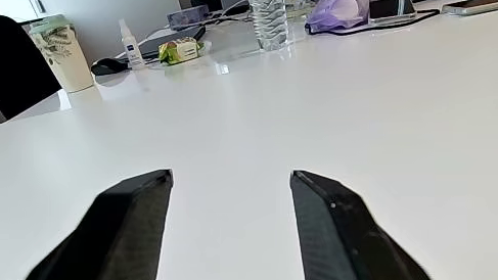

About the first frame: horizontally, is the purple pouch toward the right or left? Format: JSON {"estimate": "right"}
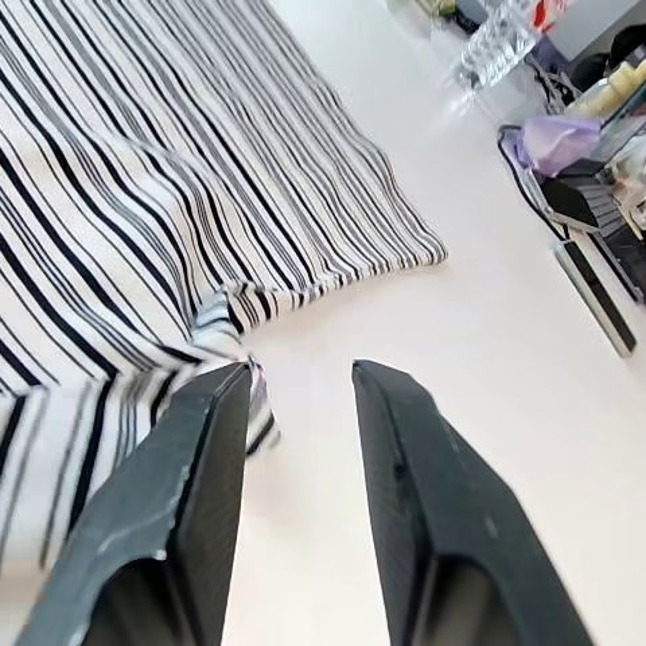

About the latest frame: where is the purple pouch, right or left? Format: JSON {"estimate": "right"}
